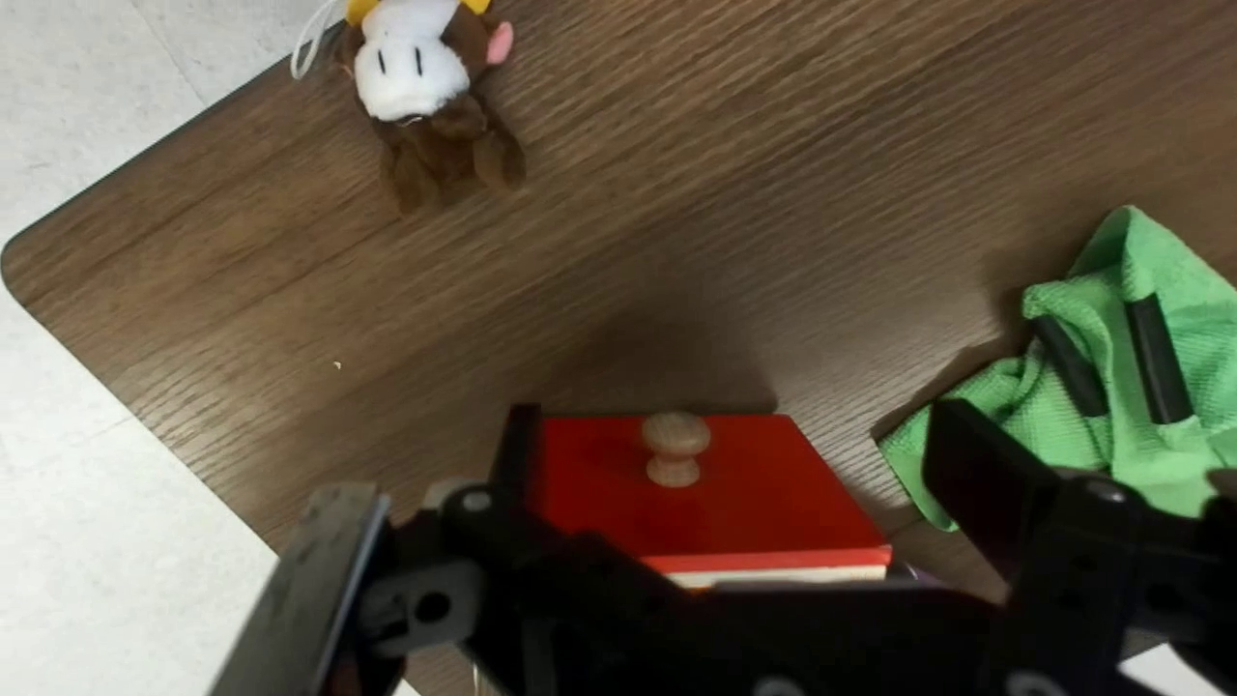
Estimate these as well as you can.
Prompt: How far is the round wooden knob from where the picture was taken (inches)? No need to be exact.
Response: about 9 inches

